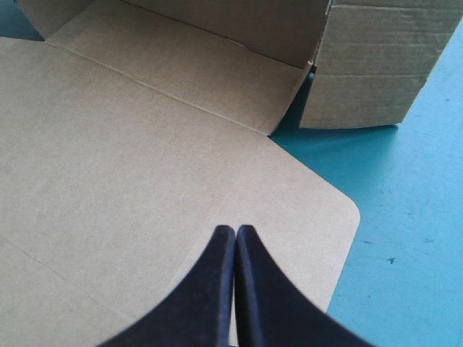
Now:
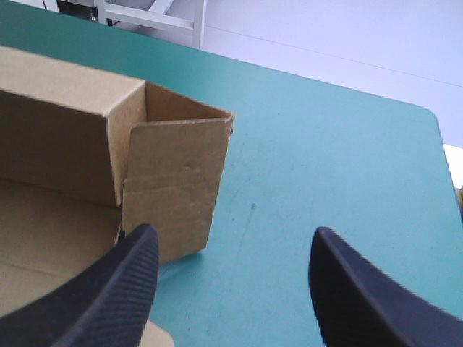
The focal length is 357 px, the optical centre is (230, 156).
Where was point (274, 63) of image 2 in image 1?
out of view
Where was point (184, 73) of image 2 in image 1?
out of view
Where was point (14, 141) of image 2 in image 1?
out of view
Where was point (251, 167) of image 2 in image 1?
out of view
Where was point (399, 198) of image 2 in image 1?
out of view
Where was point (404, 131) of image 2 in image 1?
out of view
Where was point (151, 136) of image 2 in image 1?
out of view
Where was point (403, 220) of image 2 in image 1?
out of view
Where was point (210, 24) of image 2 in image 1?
out of view
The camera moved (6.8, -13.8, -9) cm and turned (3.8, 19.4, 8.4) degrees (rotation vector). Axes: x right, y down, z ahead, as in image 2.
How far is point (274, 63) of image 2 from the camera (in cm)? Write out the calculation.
Same point in image 1: out of view, so can't triangulate
Depth ≈ 187.9 cm
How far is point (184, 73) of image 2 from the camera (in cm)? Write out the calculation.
Same point in image 1: out of view, so can't triangulate
Depth ≈ 69.0 cm
